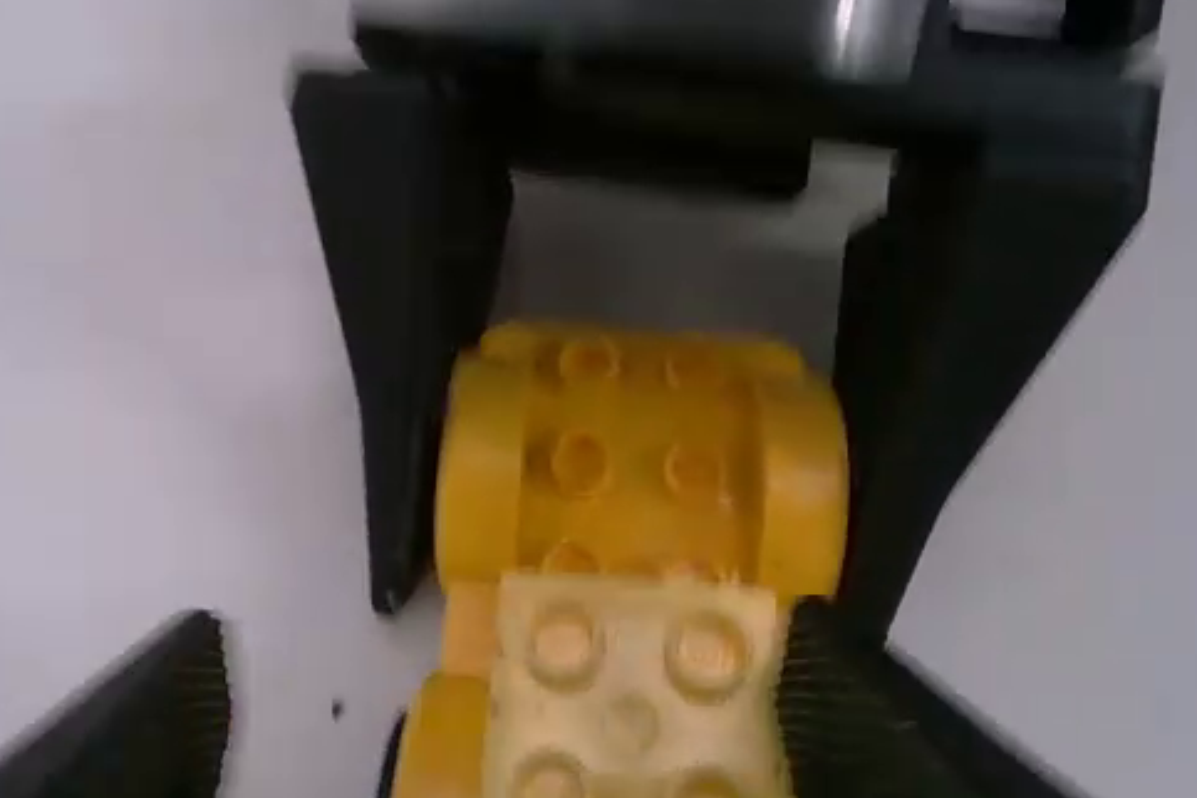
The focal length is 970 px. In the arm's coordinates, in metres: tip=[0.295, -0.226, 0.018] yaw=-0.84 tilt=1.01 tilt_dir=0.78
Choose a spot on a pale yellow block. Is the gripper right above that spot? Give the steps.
Pale yellow block: pixel (630, 724)
Going straight down, the gripper lands at: (518, 687)
Error right in the picture ≈ 0.012 m
Error up in the picture ≈ -0.004 m
Picture right, in the arm's axes = (cos(yaw), sin(yaw)) = (cos(-0.84), sin(-0.84)) = (0.667, -0.745)
Picture up, in the arm's axes = (-sin(yaw), cos(yaw)) = (0.745, 0.667)
Move = error right · picture right + error up · picture up = 0.012 · (0.667, -0.745) + (-0.004) · (0.745, 0.667) = (0.005, -0.012) m
Target = tip + move = (0.295, -0.226) + (0.005, -0.012) = (0.300, -0.238) m
Length of the move = √(0.005² + (-0.012)²) = 0.013 m
Lined up (within 0.02 m)? 0.013 < 0.02, so yes
